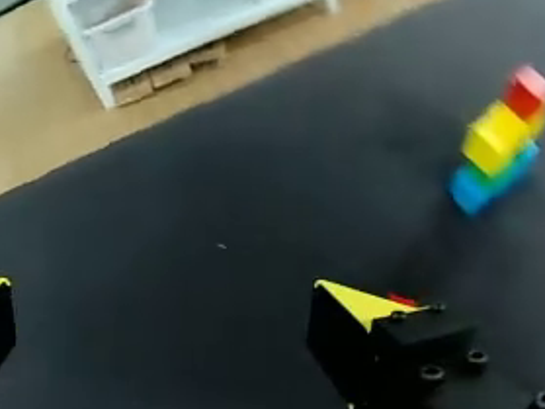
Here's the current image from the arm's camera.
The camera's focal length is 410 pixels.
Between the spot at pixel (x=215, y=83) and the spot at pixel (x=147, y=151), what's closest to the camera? spot at pixel (x=147, y=151)
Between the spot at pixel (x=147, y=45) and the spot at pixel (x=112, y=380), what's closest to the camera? spot at pixel (x=112, y=380)
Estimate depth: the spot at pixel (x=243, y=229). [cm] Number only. 38.5
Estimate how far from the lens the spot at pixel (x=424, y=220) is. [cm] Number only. 36.7
